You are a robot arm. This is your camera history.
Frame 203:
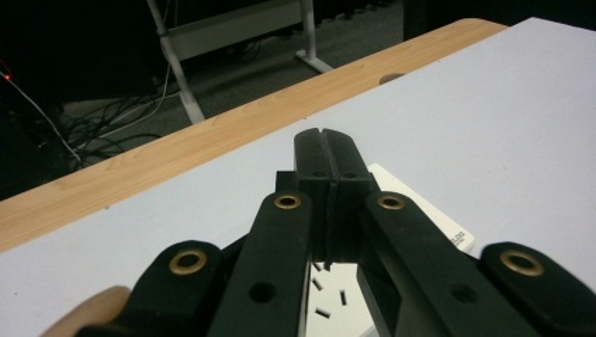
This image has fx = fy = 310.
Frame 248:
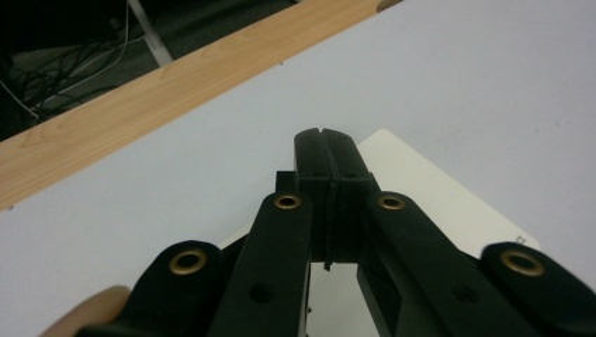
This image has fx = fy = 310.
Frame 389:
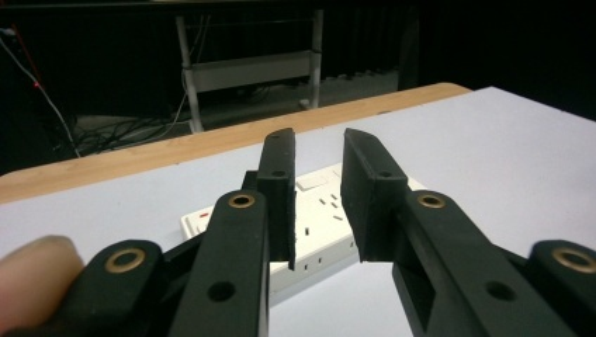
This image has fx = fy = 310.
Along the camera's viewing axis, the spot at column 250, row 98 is 93 inches out.
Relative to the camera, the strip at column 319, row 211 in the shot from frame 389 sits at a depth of 10 inches.
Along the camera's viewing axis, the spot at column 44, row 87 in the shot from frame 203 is 65 inches out.
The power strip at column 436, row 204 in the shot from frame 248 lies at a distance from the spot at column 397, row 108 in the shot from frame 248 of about 3 inches.
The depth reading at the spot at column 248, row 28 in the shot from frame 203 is 67 inches.
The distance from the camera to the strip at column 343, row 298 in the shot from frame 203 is 6 inches.
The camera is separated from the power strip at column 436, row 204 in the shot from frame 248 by 5 inches.
